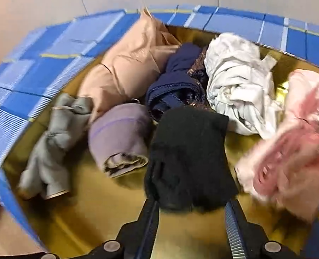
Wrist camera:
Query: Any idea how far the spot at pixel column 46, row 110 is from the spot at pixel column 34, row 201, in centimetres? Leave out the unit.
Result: 10.2
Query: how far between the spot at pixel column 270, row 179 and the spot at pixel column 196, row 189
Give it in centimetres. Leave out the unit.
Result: 5.3
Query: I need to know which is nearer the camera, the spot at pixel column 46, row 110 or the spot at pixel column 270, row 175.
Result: spot at pixel column 270, row 175
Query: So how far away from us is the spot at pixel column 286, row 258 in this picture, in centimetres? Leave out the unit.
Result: 6.0
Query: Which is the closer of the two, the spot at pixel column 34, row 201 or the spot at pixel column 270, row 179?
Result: spot at pixel column 270, row 179
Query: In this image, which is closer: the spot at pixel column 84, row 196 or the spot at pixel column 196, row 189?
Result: spot at pixel column 196, row 189
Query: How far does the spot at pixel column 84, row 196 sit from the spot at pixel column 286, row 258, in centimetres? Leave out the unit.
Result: 19.8
